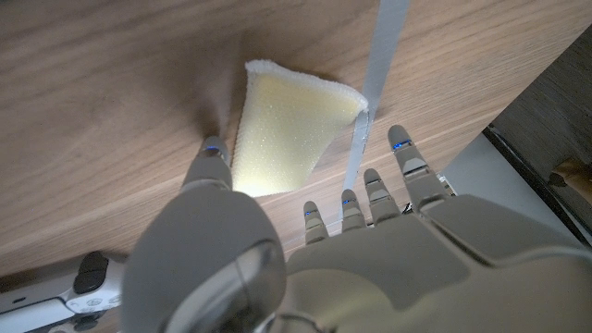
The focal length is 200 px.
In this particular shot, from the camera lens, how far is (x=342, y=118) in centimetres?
14.0

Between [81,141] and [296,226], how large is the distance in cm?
32.8

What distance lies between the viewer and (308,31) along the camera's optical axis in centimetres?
10.7

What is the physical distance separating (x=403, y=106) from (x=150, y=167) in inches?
8.52

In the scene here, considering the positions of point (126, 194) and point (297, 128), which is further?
point (126, 194)

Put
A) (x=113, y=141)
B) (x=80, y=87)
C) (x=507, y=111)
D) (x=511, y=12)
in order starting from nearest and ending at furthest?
(x=80, y=87)
(x=113, y=141)
(x=511, y=12)
(x=507, y=111)

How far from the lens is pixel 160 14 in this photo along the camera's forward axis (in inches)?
3.23

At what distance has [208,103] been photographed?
0.121 metres

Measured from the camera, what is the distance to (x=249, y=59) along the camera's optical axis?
0.355ft

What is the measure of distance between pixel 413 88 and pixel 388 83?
0.032m

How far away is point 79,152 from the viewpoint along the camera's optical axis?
0.390 ft

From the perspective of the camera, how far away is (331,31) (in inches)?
4.36

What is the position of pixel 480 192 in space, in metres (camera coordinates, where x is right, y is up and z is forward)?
(1.248, -0.100, 1.393)

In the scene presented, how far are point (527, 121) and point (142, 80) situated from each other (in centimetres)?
187.8

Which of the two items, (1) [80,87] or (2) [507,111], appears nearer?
(1) [80,87]

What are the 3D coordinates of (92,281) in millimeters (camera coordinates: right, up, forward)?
(-197, -93, 198)

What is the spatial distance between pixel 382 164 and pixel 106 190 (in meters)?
0.295

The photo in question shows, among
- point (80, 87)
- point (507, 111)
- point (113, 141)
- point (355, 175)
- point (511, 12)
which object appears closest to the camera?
point (80, 87)

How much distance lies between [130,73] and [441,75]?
21.6 centimetres

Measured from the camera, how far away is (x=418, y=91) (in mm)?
179

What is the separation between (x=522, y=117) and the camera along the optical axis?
1.260 meters

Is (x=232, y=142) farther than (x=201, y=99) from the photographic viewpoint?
Yes

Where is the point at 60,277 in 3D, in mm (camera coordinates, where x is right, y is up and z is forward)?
(-236, -92, 205)
